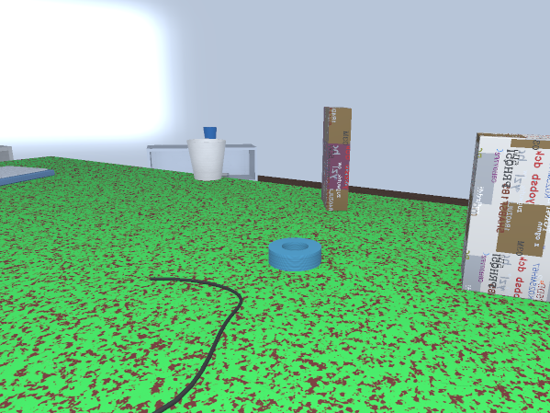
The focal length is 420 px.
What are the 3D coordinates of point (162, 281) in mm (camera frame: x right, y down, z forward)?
(-117, 79, 453)

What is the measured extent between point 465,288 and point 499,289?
0.107ft

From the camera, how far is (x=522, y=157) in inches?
14.53

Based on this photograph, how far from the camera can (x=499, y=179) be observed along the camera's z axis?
381 millimetres

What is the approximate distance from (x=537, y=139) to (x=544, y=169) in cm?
2.9

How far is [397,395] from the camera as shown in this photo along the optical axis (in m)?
0.27

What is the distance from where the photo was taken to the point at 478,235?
1.312ft

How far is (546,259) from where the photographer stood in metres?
0.38

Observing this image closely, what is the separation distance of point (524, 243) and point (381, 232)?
241 mm

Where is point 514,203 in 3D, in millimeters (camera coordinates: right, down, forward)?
(229, -3, 381)

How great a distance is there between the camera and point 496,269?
0.40 meters

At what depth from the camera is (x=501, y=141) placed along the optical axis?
0.37 metres

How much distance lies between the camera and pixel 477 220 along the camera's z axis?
39.7cm

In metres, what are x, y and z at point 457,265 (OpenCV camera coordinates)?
(0.219, 0.071, 0.483)

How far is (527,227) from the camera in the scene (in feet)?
1.25
